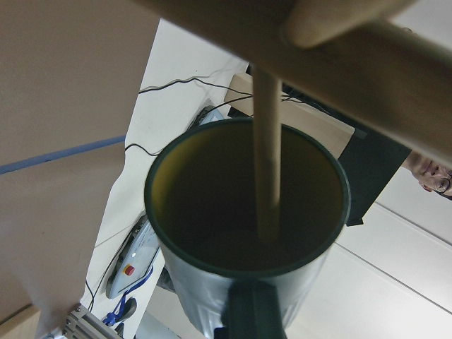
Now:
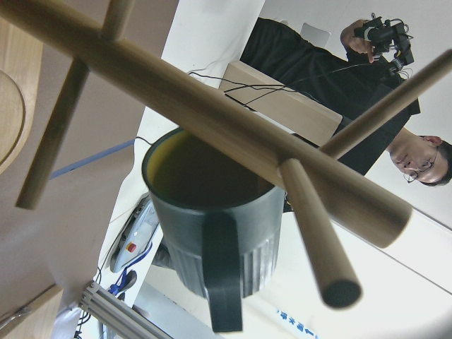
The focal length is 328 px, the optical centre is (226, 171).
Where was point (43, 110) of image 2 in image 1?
[4, 76]
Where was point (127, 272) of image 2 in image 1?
[126, 300]
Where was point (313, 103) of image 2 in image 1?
[323, 114]
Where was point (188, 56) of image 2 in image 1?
[189, 59]
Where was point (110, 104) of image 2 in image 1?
[93, 86]
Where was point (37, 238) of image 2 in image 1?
[3, 243]
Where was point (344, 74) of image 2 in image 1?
hidden
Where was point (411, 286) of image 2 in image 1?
[433, 318]
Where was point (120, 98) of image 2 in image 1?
[105, 81]
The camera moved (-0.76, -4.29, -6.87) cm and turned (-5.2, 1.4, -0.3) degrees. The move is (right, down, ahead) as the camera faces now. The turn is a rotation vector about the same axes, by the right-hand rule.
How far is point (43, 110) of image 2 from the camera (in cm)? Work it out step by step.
Match in image 1: (4, 76)
Lens distortion: small
Corrected for the turn = (4, 76) rotated by (5.2, -1.4, 0.3) degrees = (-15, 40)
Parallax in y = 40 - 110 = -70 px
Pixels from centre = 40 - 171 = -131 px
Depth = (focal length · move down - pixels from centre · move ahead) / parallax = (328 · (-4.29) - (-131) · (-6.87)) / (-70) = (-1407.12 - 899.97) / (-70) = -2307.09 / (-70) = 33.0 cm
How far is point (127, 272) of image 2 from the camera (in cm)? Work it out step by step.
Match in image 1: (126, 300)
Lens distortion: small
Corrected for the turn = (126, 300) rotated by (5.2, -1.4, 0.3) degrees = (120, 267)
Parallax in x = 120 - 127 = -7 px, too small to triangulate
Depth by eye ≈ 134.9 cm
